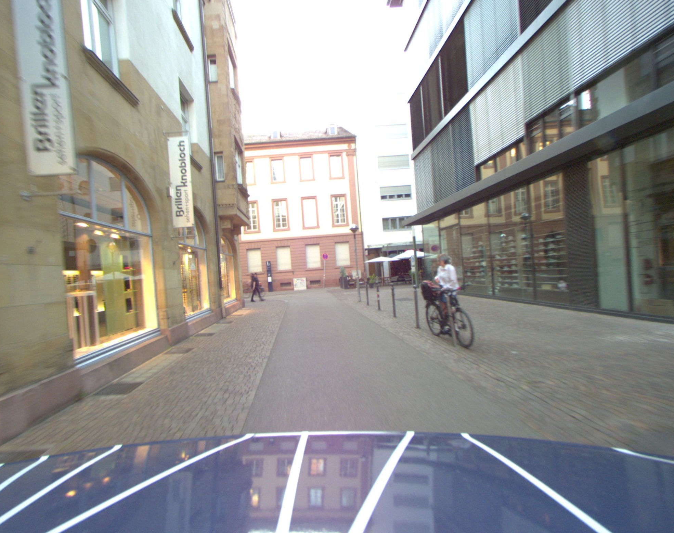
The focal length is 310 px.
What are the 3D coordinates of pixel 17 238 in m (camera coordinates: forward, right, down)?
(3.09, -3.53, -0.31)

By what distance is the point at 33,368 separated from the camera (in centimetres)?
313

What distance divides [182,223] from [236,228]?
666cm

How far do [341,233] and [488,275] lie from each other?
57.3 ft

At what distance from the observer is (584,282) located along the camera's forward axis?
832 cm

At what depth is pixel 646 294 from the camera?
743cm

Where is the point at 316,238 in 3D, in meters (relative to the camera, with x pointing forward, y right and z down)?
(28.62, -2.09, -2.58)

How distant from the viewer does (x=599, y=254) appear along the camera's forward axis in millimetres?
8055

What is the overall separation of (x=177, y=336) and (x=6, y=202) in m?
4.51

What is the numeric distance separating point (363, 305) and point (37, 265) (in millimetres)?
12107

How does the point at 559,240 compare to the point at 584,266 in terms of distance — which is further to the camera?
the point at 559,240

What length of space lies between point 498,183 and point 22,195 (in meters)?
11.0

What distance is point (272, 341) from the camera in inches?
296

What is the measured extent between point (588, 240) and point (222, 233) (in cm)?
1120

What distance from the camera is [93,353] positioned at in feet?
14.8

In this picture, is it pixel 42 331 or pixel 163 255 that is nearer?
pixel 42 331

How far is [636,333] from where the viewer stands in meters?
6.70

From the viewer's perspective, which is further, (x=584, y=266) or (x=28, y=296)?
(x=584, y=266)

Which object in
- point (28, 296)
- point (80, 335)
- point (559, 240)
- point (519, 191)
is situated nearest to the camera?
point (28, 296)

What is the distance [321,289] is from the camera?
27372 millimetres

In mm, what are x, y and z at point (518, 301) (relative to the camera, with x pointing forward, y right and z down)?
(10782, 5803, 1153)

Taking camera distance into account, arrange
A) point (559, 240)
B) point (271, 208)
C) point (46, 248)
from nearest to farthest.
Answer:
point (46, 248), point (559, 240), point (271, 208)

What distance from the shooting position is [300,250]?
94.0 feet
